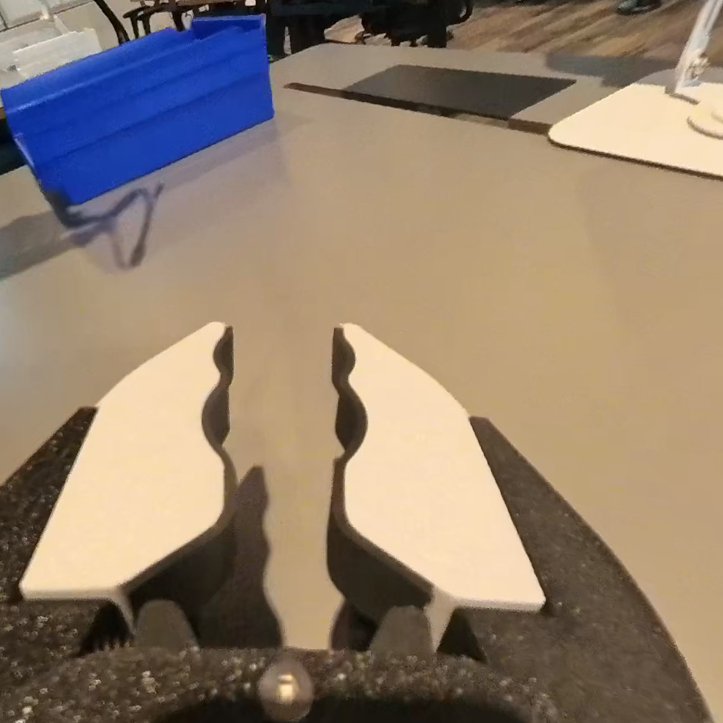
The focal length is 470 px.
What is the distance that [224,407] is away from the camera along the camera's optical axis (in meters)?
0.10

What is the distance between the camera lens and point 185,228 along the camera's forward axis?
1.287ft

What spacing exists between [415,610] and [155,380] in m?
0.07

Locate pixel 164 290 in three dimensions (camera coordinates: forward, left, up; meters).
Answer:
(0.324, 0.147, 0.053)

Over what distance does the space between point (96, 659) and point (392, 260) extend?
288 mm

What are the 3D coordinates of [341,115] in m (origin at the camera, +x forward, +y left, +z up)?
(0.535, 0.030, 0.278)

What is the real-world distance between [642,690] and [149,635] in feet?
0.18

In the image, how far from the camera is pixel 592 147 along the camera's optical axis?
0.38 meters

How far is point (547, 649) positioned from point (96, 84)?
55.2 cm

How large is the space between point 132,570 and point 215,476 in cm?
1.9

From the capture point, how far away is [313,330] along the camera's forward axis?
0.899ft

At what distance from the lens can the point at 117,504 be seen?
0.07 metres

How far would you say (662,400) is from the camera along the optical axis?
8.53 inches

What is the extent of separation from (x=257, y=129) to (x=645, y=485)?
21.08 inches

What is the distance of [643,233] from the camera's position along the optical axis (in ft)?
0.99

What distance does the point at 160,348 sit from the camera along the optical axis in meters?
0.28

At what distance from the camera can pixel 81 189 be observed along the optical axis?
0.47m

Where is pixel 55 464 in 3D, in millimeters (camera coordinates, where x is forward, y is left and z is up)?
(71, 51, -17)
